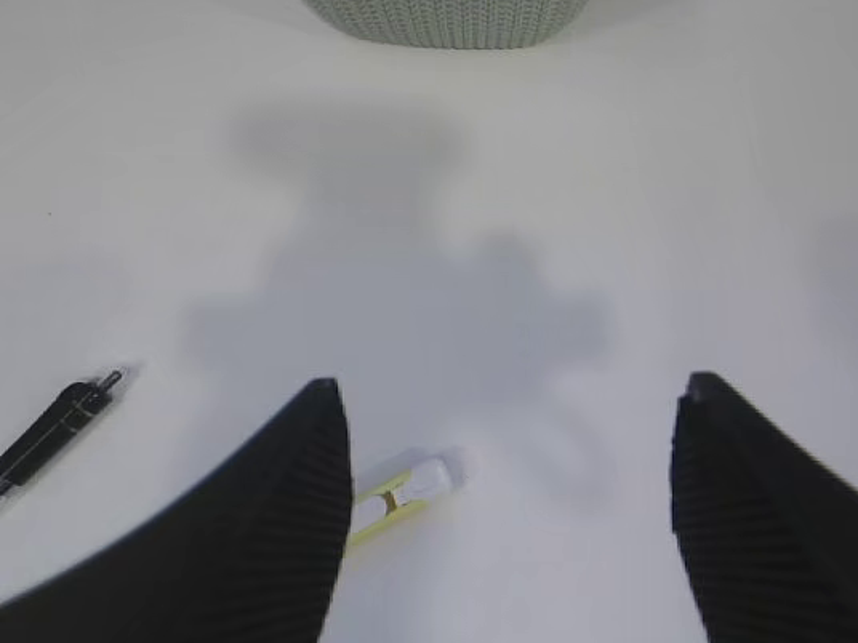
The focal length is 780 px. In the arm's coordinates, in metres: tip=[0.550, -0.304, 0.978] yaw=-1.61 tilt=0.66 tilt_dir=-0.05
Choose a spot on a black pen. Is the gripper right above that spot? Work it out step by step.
Black pen: pixel (84, 400)
Going straight down, the gripper lands at: (493, 411)
Error right in the picture ~ -0.154 m
Error up in the picture ~ 0.006 m
Picture right, in the arm's axes = (cos(yaw), sin(yaw)) = (cos(-1.61), sin(-1.61)) = (-0.039, -0.999)
Picture up, in the arm's axes = (-sin(yaw), cos(yaw)) = (0.999, -0.039)
Move = error right * picture right + error up * picture up = -0.154 * (-0.039, -0.999) + 0.006 * (0.999, -0.039) = (0.012, 0.154) m
New position = tip + move = (0.550, -0.304) + (0.012, 0.154) = (0.562, -0.150) m
Length of the move = sqrt(0.012**2 + 0.154**2) = 0.154 m
Lined up (within 0.02 m)? 0.154 >= 0.02, so no
